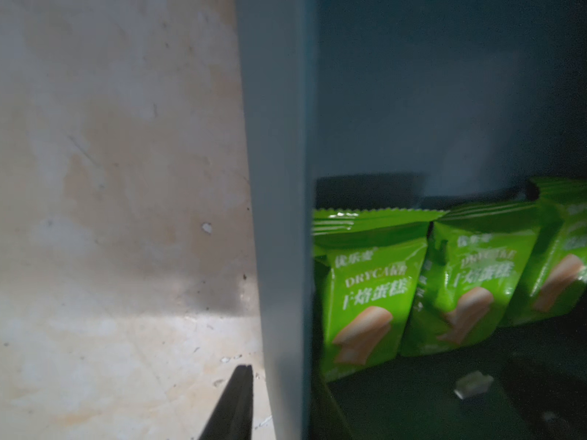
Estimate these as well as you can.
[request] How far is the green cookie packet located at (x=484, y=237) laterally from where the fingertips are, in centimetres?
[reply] Right by 8.1 cm
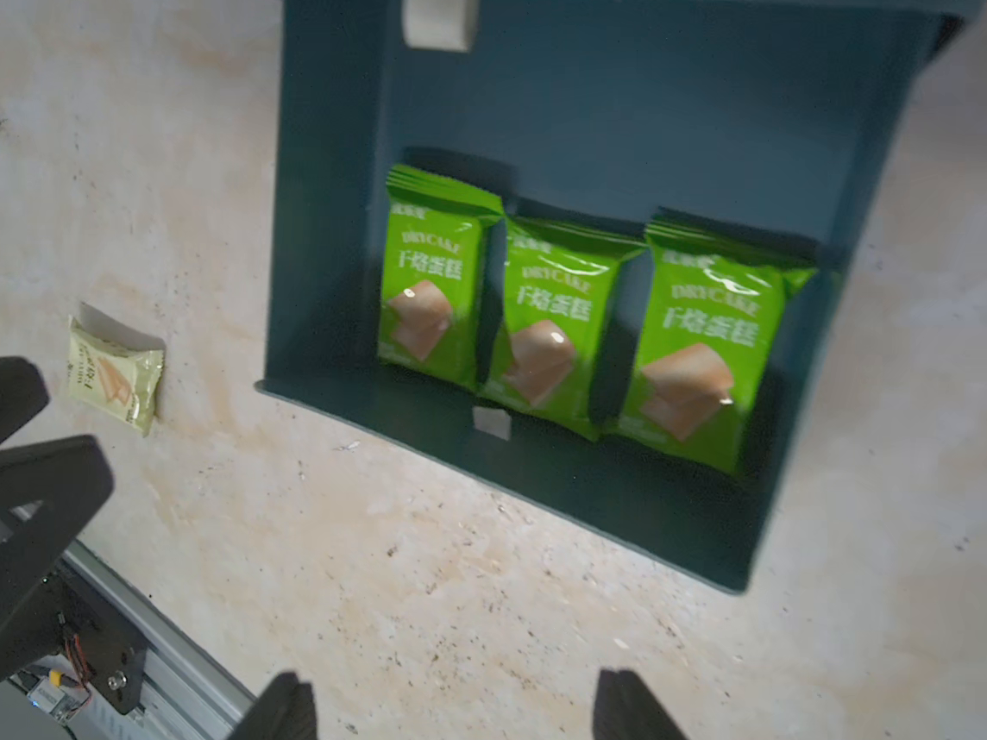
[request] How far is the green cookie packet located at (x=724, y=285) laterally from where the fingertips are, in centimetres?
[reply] Right by 7.8 cm
